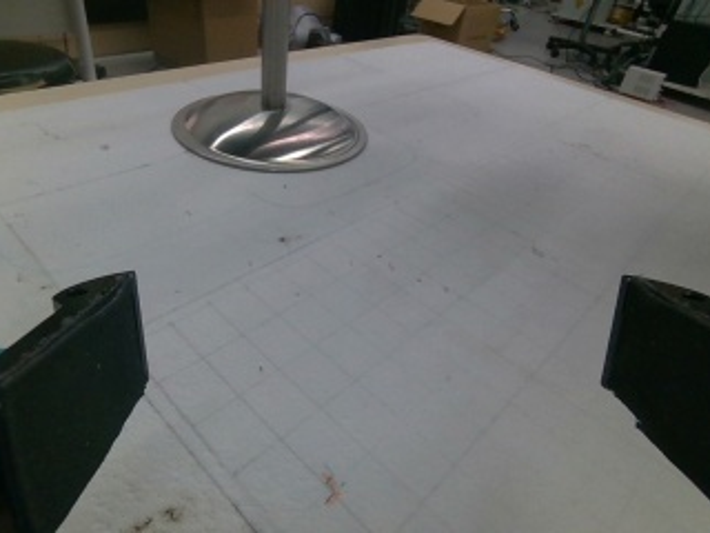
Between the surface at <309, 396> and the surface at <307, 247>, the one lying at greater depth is the surface at <307, 247>.
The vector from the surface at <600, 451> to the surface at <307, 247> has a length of 16.2 centimetres.
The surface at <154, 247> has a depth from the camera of 24.1 centimetres.
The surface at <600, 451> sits 18.6 centimetres from the camera.
